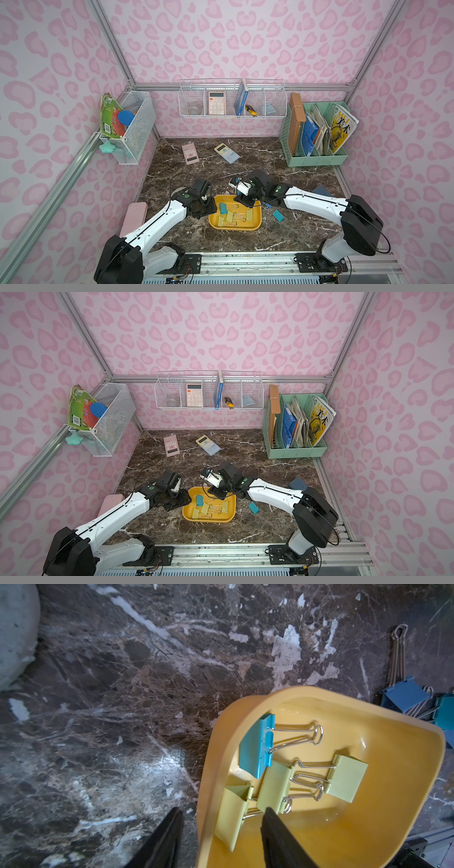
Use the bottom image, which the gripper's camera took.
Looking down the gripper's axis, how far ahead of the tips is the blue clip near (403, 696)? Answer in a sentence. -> In the gripper's forward direction, the gap from the tips to the blue clip near (403, 696) measures 5.1 inches.
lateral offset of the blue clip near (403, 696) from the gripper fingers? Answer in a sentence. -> The left-right offset of the blue clip near (403, 696) with respect to the end effector is 8.9 inches right.
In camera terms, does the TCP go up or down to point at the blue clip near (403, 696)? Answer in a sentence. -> Aiming the end effector at the blue clip near (403, 696) requires, in the camera image, a move up.
